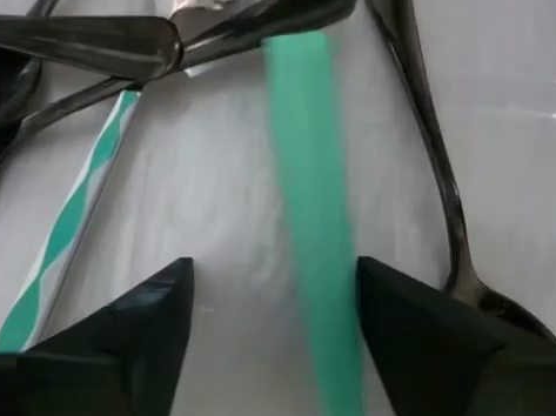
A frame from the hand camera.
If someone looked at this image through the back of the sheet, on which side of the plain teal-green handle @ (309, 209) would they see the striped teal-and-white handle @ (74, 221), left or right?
right
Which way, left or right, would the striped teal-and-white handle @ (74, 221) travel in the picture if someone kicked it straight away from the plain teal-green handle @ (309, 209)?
left
